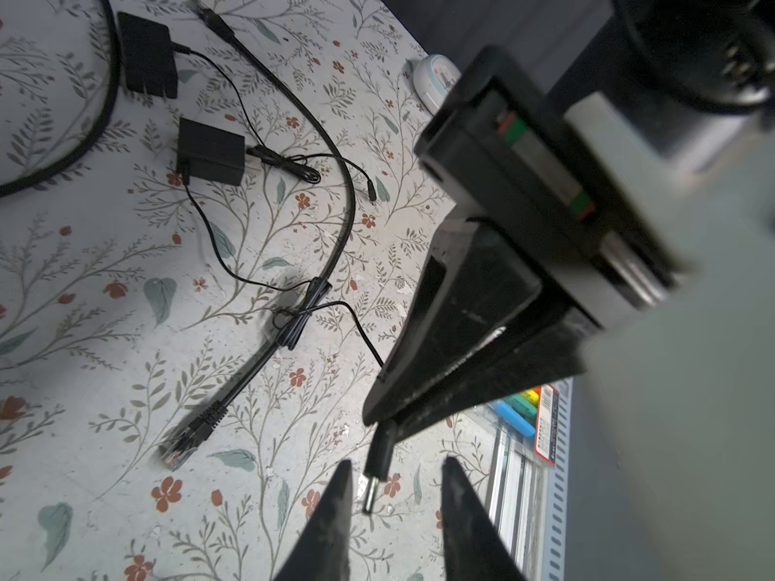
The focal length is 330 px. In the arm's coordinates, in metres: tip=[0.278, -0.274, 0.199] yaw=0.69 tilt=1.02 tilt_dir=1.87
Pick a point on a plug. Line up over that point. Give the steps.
Plug: pixel (379, 453)
Spot straight below the gripper: (376, 478)
Gap right in the picture ≈ 0.001 m
Gap up in the picture ≈ 0.007 m
Picture right, in the arm's axes = (cos(yaw), sin(yaw)) = (cos(0.69), sin(0.69)) = (0.771, 0.637)
Picture up, in the arm's axes = (-sin(yaw), cos(yaw)) = (-0.637, 0.771)
Move = gap right · picture right + gap up · picture up = 0.001 · (0.771, 0.637) + 0.007 · (-0.637, 0.771) = (-0.004, 0.006) m
Goal = tip + move = (0.278, -0.274) + (-0.004, 0.006) = (0.274, -0.268) m
Distance to move = √((-0.004)² + 0.006²) = 0.007 m
Lined up before moving (within 0.02 m)? 0.007 < 0.02, so yes
